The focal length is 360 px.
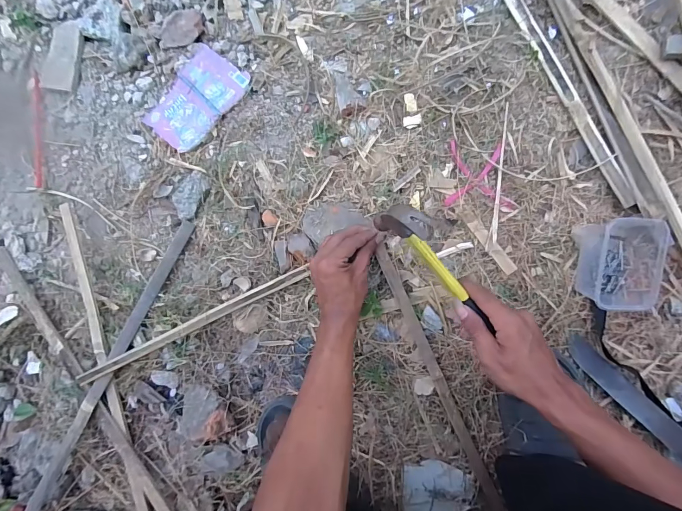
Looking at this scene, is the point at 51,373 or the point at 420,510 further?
the point at 51,373

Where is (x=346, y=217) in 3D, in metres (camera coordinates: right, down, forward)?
(0.008, -0.054, 0.509)

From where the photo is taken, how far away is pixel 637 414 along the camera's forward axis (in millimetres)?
446

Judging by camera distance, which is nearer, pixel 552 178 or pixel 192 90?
pixel 552 178

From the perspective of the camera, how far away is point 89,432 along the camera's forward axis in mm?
568

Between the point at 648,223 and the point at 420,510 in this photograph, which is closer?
the point at 648,223

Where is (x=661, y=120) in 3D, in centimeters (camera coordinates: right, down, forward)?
(40.3, -17.0, 45.5)

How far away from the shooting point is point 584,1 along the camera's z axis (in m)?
0.466

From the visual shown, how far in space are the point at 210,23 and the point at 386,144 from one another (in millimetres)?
338

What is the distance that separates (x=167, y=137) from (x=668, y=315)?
2.419 feet

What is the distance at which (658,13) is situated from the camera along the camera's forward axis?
1.489ft

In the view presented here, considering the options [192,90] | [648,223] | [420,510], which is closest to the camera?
[648,223]

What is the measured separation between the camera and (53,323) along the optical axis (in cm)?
57.4

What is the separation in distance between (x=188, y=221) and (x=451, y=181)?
15.38 inches

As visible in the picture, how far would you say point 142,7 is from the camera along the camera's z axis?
559mm

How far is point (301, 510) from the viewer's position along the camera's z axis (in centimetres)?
29.0

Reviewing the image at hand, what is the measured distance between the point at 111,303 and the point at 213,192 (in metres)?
0.236

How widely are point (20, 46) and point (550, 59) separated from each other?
808mm

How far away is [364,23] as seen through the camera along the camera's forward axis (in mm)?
524

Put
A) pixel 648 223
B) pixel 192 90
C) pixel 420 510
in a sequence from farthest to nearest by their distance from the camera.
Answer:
1. pixel 192 90
2. pixel 420 510
3. pixel 648 223

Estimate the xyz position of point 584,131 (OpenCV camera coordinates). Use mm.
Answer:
(309, -158, 459)

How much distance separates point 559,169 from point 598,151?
0.156 feet

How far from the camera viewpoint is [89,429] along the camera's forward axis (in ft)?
1.859
